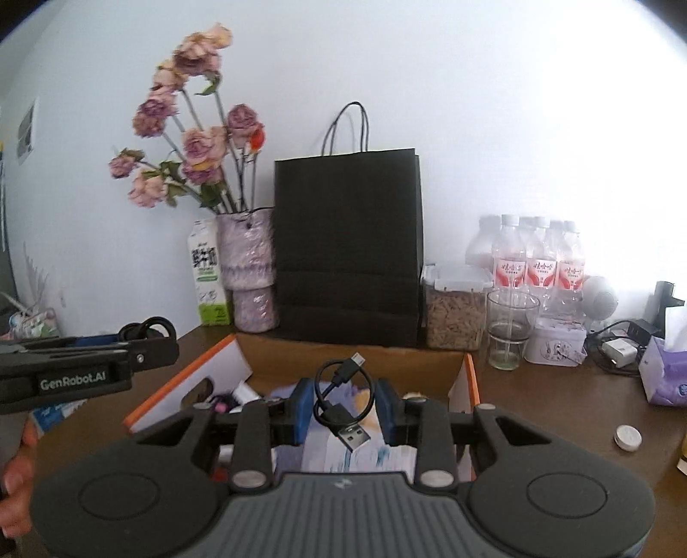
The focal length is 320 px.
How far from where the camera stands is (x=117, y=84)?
2.117 ft

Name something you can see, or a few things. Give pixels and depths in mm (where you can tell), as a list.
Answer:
- thinner looped cable [341, 401]
- jar [455, 307]: 494 mm
- brown table [550, 412]: 341 mm
- glass [511, 329]
- small white lid [628, 438]

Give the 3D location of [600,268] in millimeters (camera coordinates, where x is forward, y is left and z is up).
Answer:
(480, -508, 81)

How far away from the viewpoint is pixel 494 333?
0.466 m

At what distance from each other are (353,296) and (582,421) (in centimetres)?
41.0

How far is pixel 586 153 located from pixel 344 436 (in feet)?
2.098

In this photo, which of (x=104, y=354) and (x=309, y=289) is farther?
(x=309, y=289)

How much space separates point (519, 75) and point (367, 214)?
0.415m

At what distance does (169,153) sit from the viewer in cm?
67.8

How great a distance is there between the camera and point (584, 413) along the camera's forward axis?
321 millimetres

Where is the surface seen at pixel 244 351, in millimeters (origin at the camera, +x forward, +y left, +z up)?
(458, 150, -62)

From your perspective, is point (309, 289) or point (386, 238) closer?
point (386, 238)

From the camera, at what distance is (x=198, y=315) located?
82.4cm

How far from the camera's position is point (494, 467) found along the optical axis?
5.7 centimetres

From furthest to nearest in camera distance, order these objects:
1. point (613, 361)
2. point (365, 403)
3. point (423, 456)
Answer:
point (613, 361), point (365, 403), point (423, 456)

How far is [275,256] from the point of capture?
1.955 ft

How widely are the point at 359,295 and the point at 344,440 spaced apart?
0.410 metres

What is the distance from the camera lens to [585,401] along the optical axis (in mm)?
345
